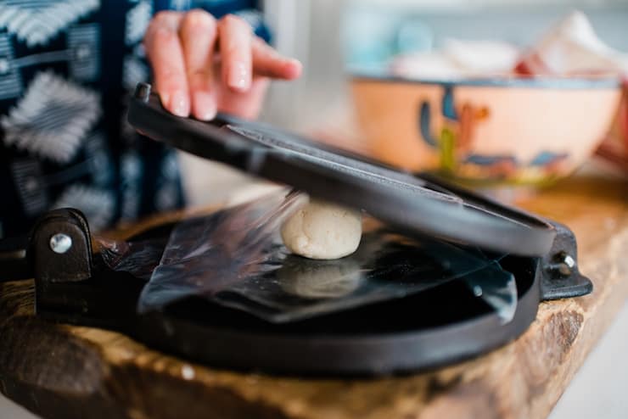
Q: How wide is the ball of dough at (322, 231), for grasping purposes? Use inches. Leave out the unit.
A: 1.7
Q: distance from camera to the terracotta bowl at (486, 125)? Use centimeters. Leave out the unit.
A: 67.7
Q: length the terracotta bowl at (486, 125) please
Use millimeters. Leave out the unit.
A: 199
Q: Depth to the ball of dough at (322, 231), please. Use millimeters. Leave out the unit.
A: 456
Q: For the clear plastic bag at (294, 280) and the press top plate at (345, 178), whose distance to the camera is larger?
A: clear plastic bag
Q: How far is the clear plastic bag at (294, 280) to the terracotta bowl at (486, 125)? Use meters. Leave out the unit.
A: 0.304
